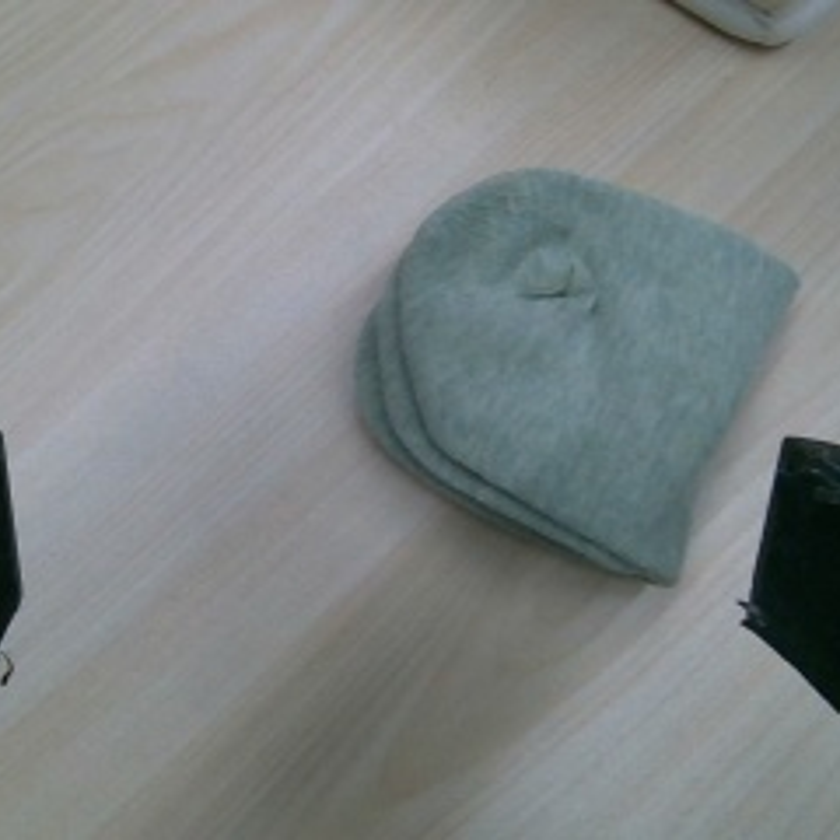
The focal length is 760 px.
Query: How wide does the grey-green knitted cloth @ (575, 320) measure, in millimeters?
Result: 76 mm
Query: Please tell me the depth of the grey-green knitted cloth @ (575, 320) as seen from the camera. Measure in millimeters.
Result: 169 mm
